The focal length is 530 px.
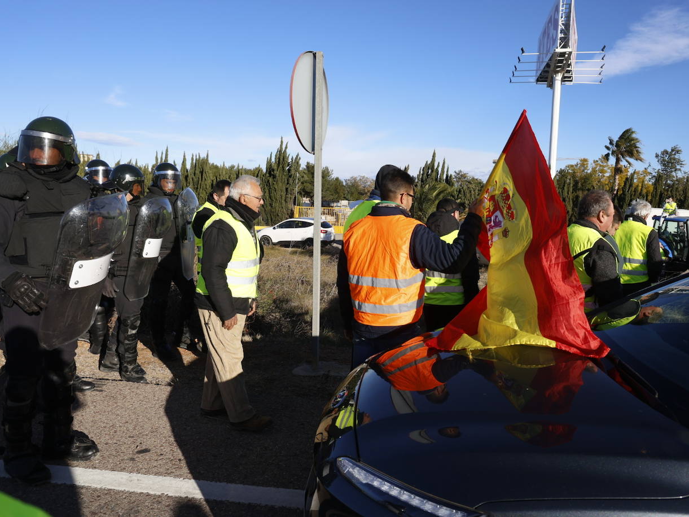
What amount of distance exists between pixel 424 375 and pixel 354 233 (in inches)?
45.6

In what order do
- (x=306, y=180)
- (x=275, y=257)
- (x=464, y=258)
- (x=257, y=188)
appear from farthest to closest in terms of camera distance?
(x=306, y=180) → (x=275, y=257) → (x=257, y=188) → (x=464, y=258)

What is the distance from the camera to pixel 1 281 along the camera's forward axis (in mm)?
3052

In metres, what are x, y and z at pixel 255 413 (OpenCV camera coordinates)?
(-0.64, 1.13, 3.87)

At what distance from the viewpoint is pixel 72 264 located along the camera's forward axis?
3.20 meters

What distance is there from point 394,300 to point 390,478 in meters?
1.55

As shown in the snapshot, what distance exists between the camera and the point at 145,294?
520 cm

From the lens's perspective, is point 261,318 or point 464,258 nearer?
point 464,258

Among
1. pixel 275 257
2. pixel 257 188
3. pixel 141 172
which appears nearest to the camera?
pixel 257 188

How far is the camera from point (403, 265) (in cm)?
318

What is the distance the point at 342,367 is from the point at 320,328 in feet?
5.93

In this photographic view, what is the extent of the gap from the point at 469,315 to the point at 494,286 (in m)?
0.23

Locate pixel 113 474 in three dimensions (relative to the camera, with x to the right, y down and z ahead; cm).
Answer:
(-138, 130, 320)

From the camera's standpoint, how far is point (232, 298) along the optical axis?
3830 mm

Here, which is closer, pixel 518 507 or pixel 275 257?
pixel 518 507

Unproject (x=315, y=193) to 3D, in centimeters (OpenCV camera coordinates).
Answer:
(-26, -60, 487)

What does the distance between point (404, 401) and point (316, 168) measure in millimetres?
3035

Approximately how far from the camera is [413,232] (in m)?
3.15

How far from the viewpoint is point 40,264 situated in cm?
325

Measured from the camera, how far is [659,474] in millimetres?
1583

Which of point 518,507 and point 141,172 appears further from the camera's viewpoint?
point 141,172

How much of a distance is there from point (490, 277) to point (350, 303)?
41.4 inches

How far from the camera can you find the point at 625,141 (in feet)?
145
